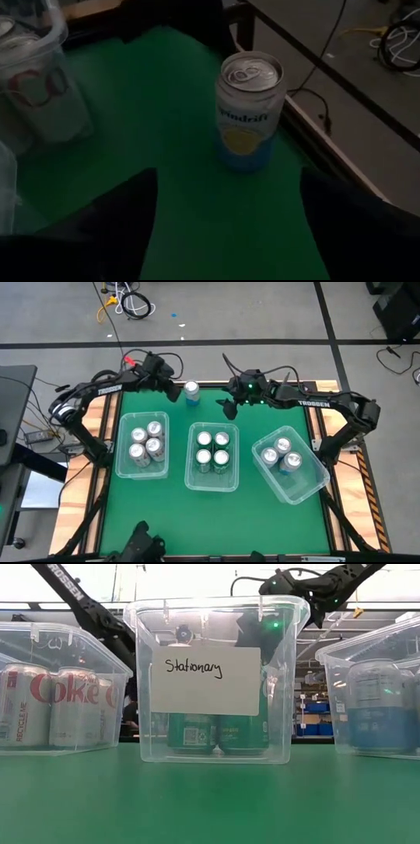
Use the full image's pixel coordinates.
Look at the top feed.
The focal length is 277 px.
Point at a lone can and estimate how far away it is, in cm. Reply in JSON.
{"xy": [248, 110], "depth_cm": 24.1}
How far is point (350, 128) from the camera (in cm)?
141.5
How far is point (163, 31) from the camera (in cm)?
52.5
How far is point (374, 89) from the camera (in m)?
1.591
